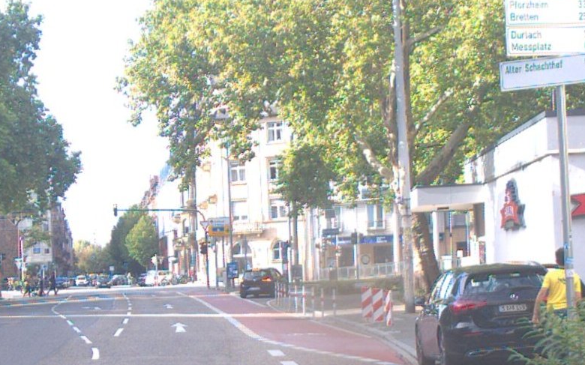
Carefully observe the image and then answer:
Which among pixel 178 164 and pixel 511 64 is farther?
pixel 178 164

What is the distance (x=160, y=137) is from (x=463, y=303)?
104 ft

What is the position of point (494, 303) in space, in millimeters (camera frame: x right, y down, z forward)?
(2558, 1464, 15519)

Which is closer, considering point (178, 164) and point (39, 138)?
point (178, 164)

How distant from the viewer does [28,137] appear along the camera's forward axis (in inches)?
2895

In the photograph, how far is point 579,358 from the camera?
905 cm

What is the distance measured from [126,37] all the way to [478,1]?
16.1 m

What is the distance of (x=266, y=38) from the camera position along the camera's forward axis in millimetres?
34818

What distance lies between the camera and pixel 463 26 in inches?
1275

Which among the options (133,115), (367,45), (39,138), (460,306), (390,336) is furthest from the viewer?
(39,138)

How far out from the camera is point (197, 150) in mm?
48647

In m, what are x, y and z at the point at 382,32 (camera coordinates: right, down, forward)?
(2.86, -4.55, 39.30)

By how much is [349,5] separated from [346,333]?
978 cm

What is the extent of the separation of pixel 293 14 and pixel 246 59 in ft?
6.57

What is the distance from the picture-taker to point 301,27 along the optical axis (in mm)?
34270

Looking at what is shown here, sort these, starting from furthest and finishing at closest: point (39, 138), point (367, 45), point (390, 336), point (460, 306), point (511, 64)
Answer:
point (39, 138)
point (367, 45)
point (390, 336)
point (460, 306)
point (511, 64)

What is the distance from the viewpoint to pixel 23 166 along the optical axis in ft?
233

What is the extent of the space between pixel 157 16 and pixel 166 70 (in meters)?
1.77

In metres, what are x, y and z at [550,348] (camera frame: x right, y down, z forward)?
(1.93, 1.20, 9.21)

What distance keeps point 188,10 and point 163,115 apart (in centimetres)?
583

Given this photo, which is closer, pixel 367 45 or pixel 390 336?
pixel 390 336

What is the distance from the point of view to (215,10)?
34.6 m

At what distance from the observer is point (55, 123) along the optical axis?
72425mm
